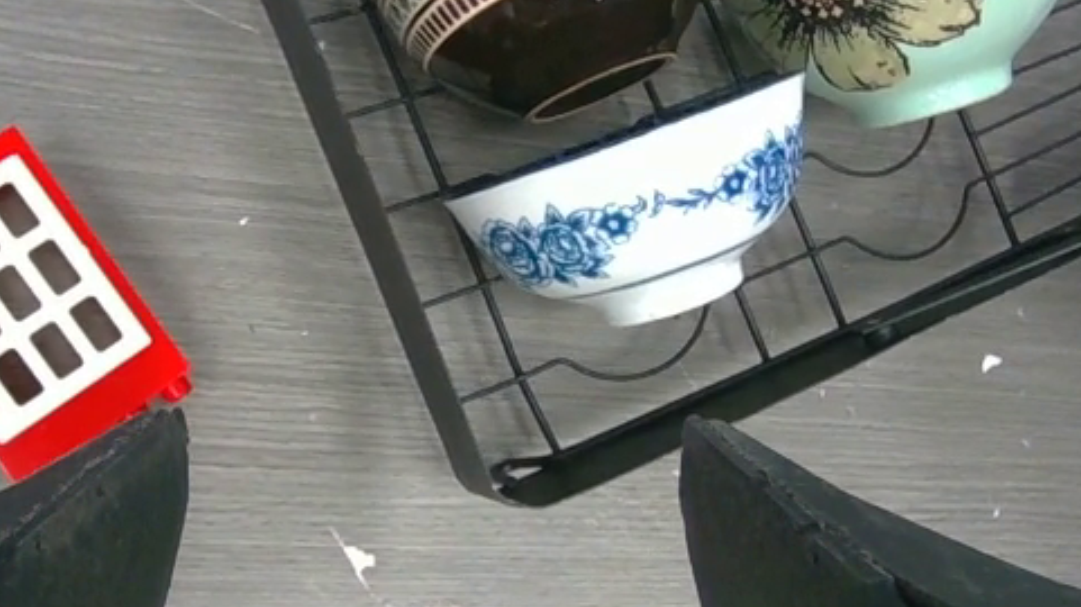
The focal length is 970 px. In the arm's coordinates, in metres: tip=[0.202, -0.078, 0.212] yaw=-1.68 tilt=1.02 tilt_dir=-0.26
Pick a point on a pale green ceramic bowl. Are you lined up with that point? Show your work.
Pale green ceramic bowl: at (906, 14)
Going straight down, the gripper lands at: (306, 442)
Offset right in the picture ~ 0.178 m
Offset up in the picture ~ 0.133 m
Picture right, in the arm's axes = (cos(yaw), sin(yaw)) = (cos(-1.68), sin(-1.68)) = (-0.109, -0.994)
Picture up, in the arm's axes = (-sin(yaw), cos(yaw)) = (0.994, -0.109)
Move = offset right * picture right + offset up * picture up = 0.178 * (-0.109, -0.994) + 0.133 * (0.994, -0.109) = (0.113, -0.191) m
Goal = tip + move = (0.202, -0.078) + (0.113, -0.191) = (0.315, -0.269) m
Length of the move = sqrt(0.113**2 + (-0.191)**2) = 0.222 m
Lined up (within 0.02 m)? 0.222 >= 0.02, so no
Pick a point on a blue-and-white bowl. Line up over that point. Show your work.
Blue-and-white bowl: at (616, 228)
Going straight down, the gripper lands at: (306, 442)
Offset right in the picture ~ 0.076 m
Offset up in the picture ~ 0.059 m
Picture right, in the arm's axes = (cos(yaw), sin(yaw)) = (cos(-1.68), sin(-1.68)) = (-0.109, -0.994)
Picture up, in the arm's axes = (-sin(yaw), cos(yaw)) = (0.994, -0.109)
Move = offset right * picture right + offset up * picture up = 0.076 * (-0.109, -0.994) + 0.059 * (0.994, -0.109) = (0.050, -0.082) m
Goal = tip + move = (0.202, -0.078) + (0.050, -0.082) = (0.252, -0.160) m
Length of the move = sqrt(0.050**2 + (-0.082)**2) = 0.096 m
Lined up before moving (within 0.02 m)? 0.096 >= 0.02, so no
